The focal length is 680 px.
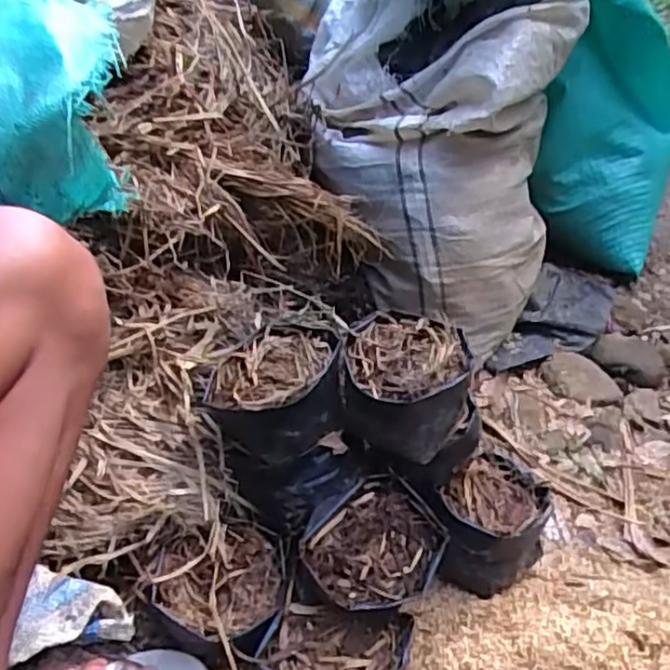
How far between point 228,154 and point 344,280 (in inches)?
9.29

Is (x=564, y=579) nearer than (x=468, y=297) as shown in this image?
Yes

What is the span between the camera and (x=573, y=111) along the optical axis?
971mm

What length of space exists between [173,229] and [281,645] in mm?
395

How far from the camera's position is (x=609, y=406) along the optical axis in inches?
34.55

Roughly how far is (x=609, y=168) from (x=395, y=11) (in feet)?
1.290

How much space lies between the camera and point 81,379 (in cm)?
49.6

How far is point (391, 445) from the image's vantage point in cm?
61.7

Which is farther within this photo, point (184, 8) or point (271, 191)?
point (184, 8)

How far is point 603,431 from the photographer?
2.768ft

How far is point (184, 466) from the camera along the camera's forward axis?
0.667 metres

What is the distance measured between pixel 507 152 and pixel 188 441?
1.796 ft

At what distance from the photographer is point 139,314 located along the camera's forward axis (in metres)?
0.671

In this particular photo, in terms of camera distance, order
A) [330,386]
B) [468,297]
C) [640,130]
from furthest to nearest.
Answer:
[640,130], [468,297], [330,386]

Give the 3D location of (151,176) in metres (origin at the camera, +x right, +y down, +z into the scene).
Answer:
(-0.181, -0.156, 0.669)

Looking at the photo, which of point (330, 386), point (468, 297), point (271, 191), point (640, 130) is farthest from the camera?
point (640, 130)

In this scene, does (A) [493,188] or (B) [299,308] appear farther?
(A) [493,188]

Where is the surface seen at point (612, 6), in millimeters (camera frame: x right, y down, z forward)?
(362, -429, 885)

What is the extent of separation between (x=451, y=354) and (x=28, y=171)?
39.9 centimetres

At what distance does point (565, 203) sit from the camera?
1.029 m

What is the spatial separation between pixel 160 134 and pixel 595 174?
2.119 ft

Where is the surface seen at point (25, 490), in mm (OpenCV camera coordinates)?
(-215, 108, 472)

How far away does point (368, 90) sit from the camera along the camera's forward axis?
33.98 inches
